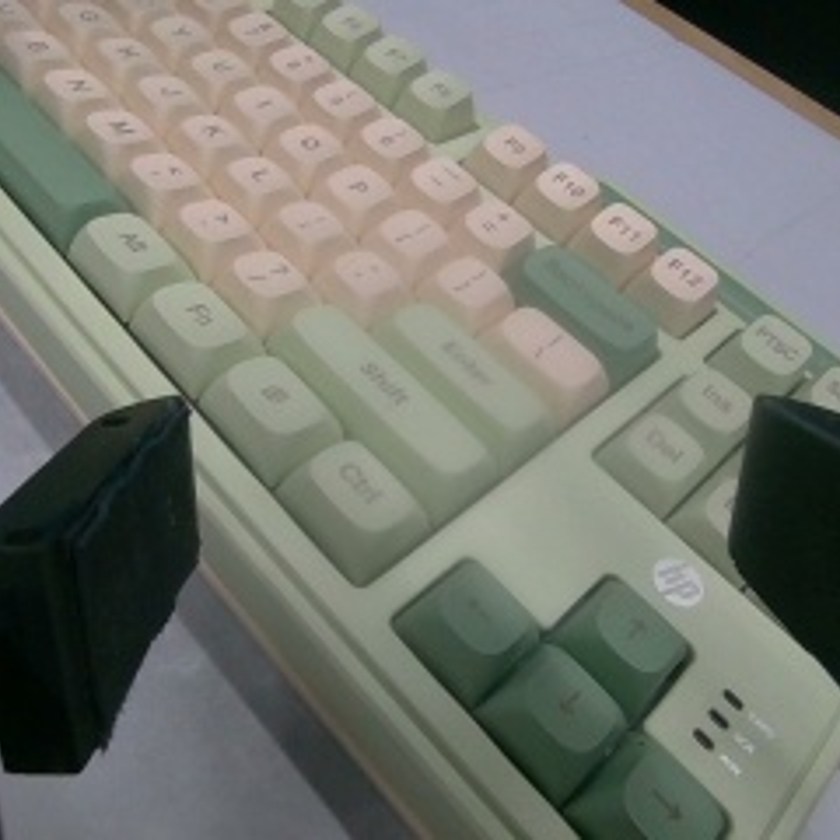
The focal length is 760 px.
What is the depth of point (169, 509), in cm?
8.6
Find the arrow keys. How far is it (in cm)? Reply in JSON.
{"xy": [575, 687], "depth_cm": 11.6}
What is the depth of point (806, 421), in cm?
8.5
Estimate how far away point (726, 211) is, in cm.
29.4
